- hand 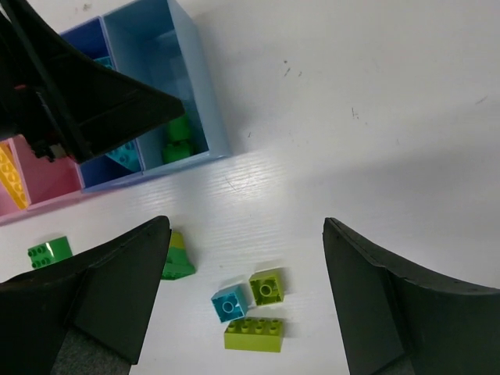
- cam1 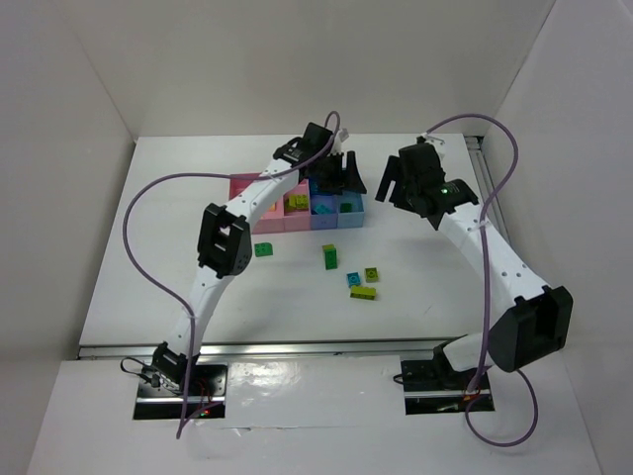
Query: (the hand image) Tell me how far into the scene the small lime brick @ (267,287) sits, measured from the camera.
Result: 34.7 centimeters
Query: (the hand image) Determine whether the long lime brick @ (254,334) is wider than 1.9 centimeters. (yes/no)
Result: Yes
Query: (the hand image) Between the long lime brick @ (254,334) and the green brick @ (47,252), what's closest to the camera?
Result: The long lime brick
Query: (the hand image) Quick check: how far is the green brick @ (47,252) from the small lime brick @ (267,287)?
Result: 29.6 centimeters
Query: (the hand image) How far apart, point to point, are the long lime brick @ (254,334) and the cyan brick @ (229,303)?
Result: 4.3 centimeters
